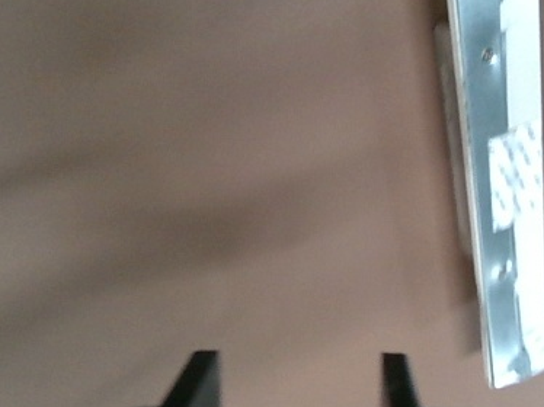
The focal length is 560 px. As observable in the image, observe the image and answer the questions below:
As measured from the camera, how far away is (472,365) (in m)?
0.365

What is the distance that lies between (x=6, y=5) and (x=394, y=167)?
0.181 metres

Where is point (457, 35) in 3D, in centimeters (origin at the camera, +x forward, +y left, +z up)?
(22.0, -7.6, 6.9)

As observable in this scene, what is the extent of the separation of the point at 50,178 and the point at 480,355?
28.3 centimetres

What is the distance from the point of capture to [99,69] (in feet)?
0.738

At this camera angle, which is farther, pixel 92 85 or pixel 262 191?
pixel 262 191

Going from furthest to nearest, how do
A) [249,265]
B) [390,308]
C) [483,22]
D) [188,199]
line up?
1. [390,308]
2. [249,265]
3. [188,199]
4. [483,22]

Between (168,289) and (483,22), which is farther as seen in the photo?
(168,289)

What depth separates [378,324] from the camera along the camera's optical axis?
0.324m

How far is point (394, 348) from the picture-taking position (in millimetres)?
336

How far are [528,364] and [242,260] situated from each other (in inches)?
7.26

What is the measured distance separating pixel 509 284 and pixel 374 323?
8.0 cm

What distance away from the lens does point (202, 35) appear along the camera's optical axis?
22.9 cm

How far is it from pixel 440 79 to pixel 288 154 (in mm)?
84

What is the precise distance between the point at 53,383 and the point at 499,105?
0.243 meters

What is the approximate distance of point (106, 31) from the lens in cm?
22.0

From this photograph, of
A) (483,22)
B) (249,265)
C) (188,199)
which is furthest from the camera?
(249,265)

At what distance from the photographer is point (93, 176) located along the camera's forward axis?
24.3cm

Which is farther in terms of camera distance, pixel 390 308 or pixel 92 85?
pixel 390 308

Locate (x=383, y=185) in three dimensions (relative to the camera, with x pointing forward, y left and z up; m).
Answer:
(0.285, -0.057, 0.009)

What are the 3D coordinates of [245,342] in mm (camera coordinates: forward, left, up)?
(302, 13, -73)

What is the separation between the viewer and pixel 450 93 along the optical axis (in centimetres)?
27.0

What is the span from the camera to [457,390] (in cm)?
37.1
